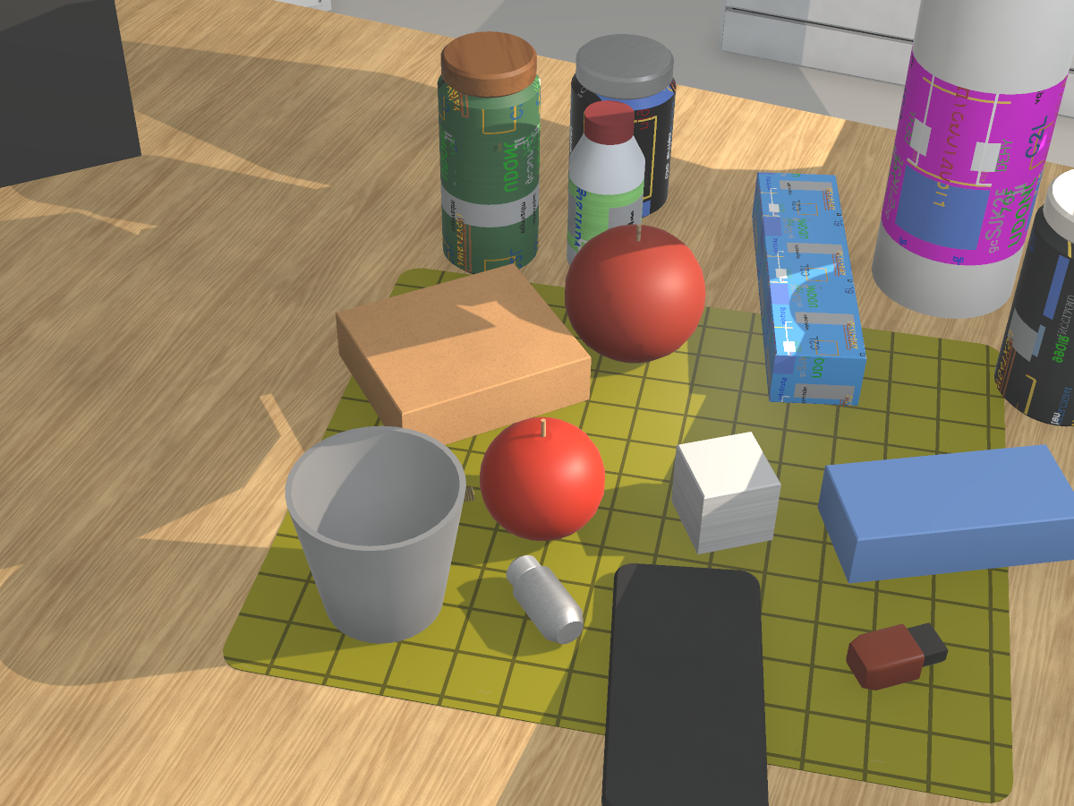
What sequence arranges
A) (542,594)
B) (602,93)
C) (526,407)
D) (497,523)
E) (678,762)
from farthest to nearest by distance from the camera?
(602,93) → (526,407) → (497,523) → (542,594) → (678,762)

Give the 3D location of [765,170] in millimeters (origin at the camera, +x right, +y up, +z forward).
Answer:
(159, 161, 1090)

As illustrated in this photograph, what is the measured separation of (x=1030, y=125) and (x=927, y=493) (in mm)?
231

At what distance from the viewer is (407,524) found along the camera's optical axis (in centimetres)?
78.8

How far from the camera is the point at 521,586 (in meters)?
0.77

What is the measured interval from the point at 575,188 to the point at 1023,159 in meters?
0.26

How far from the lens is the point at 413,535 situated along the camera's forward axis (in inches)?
31.09

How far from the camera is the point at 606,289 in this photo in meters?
0.88

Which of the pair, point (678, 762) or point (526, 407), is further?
point (526, 407)

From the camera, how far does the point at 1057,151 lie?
2388mm

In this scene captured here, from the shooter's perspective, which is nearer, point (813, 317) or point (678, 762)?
point (678, 762)

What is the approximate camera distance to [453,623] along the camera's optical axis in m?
0.77

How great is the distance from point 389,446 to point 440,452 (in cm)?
2.9

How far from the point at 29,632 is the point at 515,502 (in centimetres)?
24.5

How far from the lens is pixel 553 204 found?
1054mm

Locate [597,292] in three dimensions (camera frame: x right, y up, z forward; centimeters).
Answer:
(3.4, 6.2, 88.1)

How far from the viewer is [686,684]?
733mm
